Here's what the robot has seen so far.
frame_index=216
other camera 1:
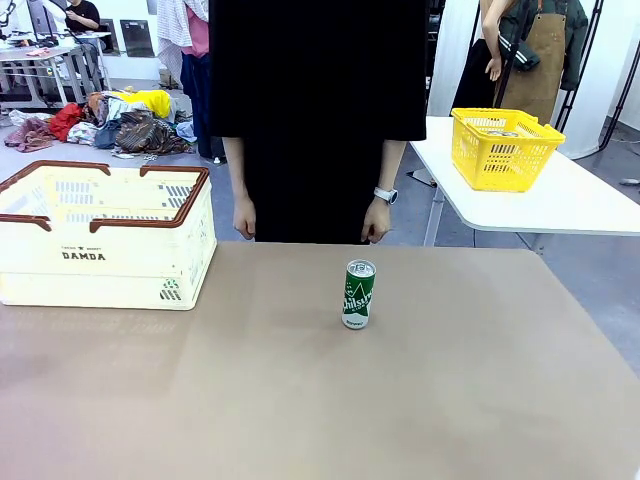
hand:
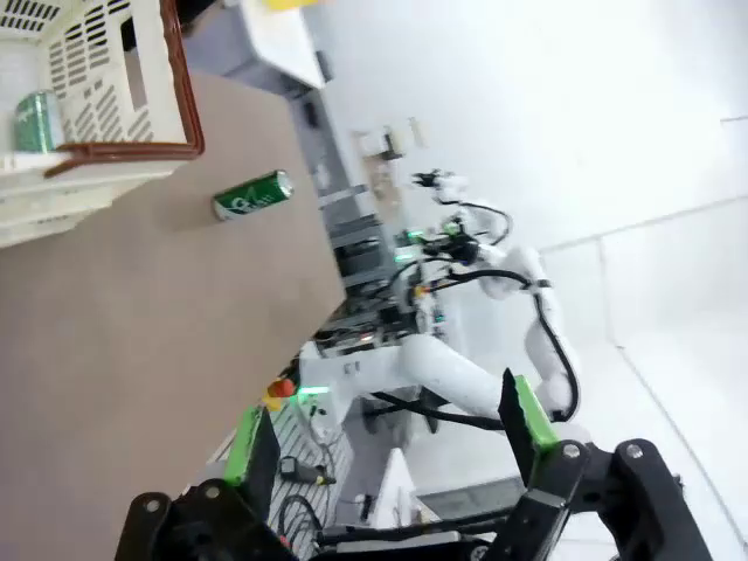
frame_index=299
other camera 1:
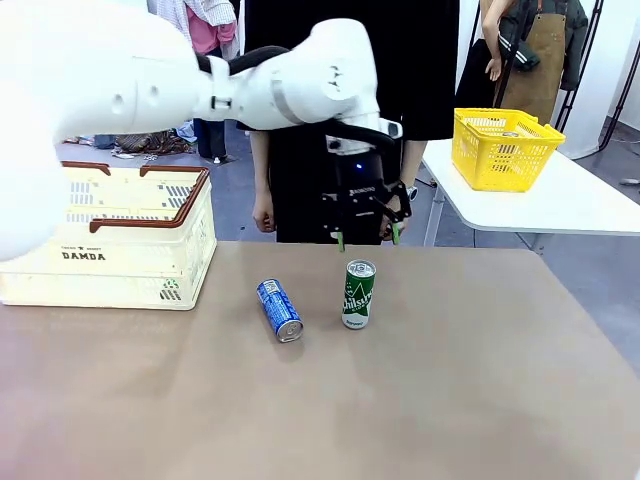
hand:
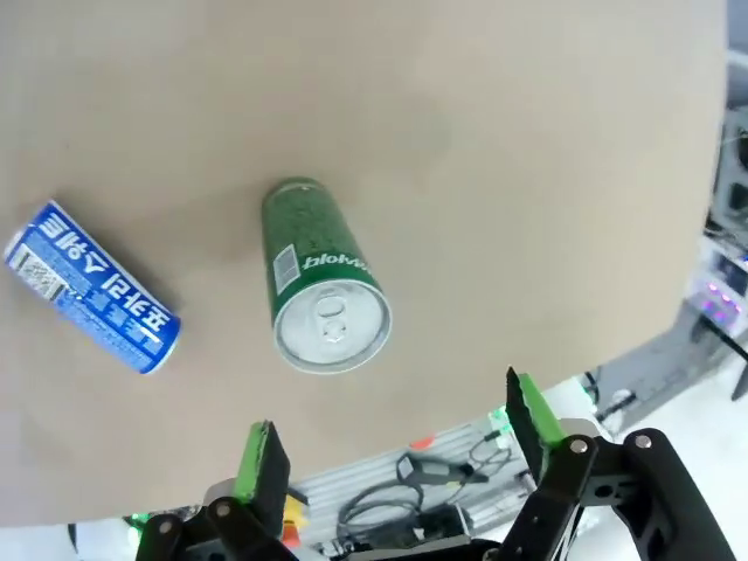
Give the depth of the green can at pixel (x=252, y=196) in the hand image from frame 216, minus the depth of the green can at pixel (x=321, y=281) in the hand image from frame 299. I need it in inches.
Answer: 19.2 inches
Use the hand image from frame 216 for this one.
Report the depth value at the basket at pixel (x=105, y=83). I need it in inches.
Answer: 12.8 inches
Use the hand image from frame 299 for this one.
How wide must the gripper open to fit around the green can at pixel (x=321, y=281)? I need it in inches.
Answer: 1.8 inches
